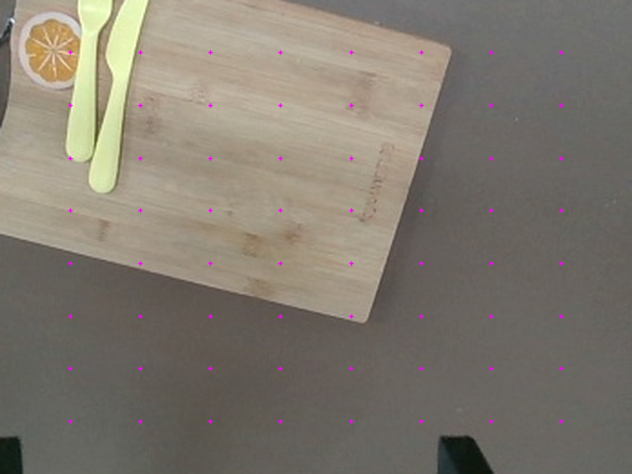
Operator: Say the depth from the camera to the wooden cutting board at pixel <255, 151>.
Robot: I'd estimate 0.558 meters.
